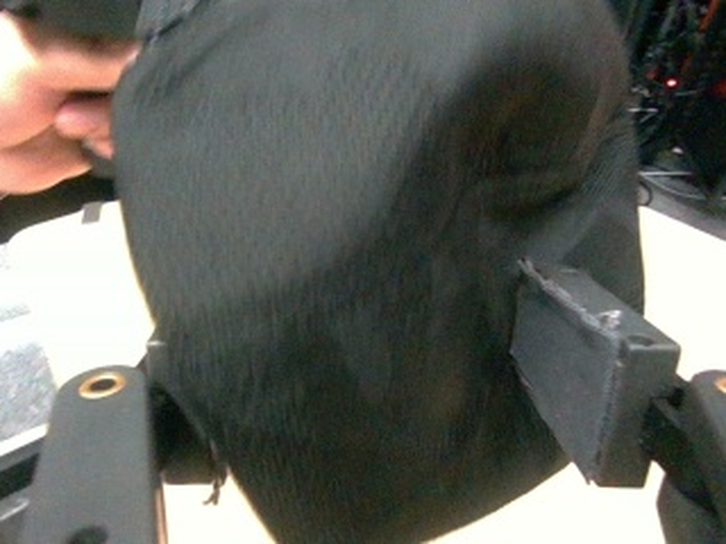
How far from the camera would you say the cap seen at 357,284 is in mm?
101 mm

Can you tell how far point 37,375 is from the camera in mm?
1105 mm

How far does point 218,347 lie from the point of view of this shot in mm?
97 mm

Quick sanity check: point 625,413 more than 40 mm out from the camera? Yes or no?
yes

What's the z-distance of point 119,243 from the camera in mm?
495 mm

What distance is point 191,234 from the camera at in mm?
99 mm

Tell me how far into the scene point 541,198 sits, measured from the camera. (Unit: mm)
121 mm

